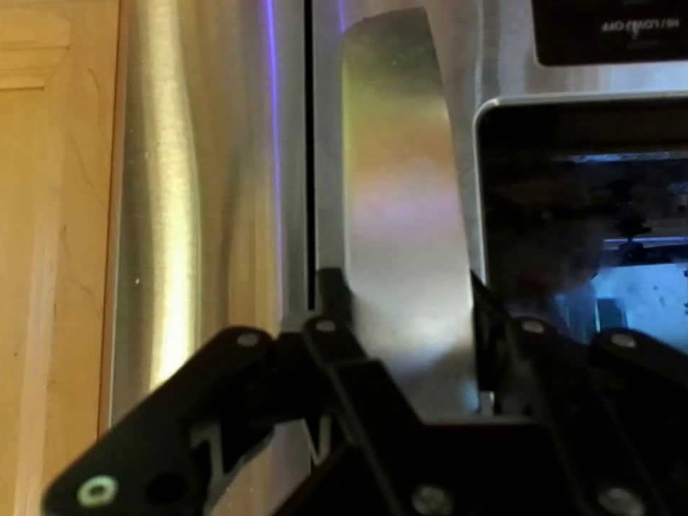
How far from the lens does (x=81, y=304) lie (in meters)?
0.275

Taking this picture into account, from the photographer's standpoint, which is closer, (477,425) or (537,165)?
(477,425)

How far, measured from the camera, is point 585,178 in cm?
23.5

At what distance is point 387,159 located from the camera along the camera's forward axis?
6.77 inches

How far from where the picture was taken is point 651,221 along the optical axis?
0.244 meters

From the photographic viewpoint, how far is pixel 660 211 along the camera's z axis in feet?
0.799

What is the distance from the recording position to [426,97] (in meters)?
0.183

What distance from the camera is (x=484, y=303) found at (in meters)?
0.147

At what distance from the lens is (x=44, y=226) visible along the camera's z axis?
0.288 m

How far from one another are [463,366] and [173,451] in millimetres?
84

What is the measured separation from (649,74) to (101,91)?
0.273m

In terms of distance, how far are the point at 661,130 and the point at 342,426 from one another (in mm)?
195

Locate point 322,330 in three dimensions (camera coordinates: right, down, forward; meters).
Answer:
(-0.005, 0.017, 0.124)

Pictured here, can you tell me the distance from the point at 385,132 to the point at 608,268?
0.433 ft

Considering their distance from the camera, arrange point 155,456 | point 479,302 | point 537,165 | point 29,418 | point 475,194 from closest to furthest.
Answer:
point 155,456 → point 479,302 → point 475,194 → point 537,165 → point 29,418

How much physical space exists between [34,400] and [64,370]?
0.024 metres

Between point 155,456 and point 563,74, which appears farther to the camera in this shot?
point 563,74

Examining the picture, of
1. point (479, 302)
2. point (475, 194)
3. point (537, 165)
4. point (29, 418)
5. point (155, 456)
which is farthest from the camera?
point (29, 418)

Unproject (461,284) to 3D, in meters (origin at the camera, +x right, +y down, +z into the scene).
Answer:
(0.033, 0.008, 0.152)

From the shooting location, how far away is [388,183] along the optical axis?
16.8 cm

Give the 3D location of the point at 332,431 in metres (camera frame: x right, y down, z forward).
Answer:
(-0.002, 0.034, 0.103)

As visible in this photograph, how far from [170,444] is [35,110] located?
0.968ft
